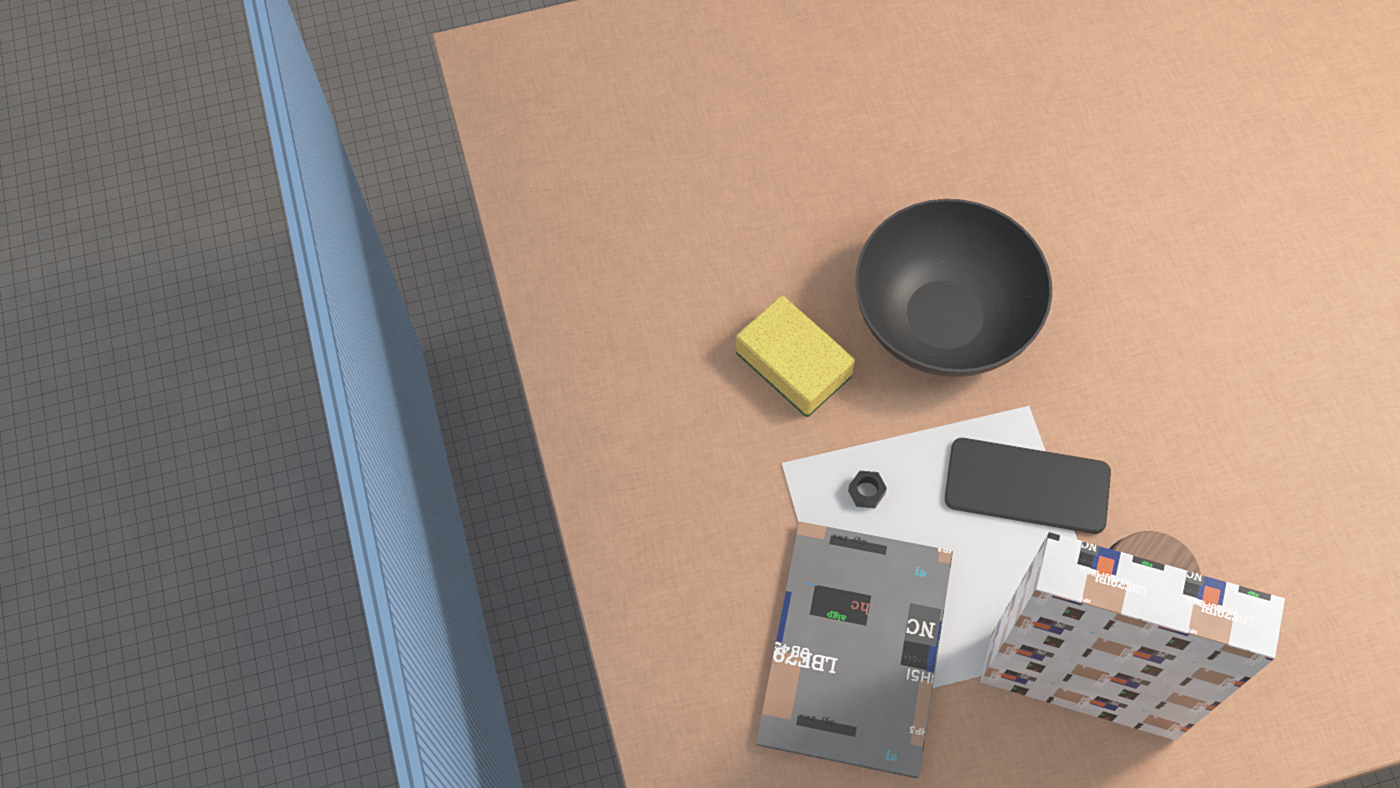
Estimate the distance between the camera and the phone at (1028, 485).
1.57 m
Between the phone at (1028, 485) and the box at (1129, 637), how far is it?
0.32 m
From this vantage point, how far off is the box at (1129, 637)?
1.26 m
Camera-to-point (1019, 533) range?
1.55 m
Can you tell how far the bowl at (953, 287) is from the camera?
1.66 m
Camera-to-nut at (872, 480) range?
1.57 m
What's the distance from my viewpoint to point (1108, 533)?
1.56 m
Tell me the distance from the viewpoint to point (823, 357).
1.59 m
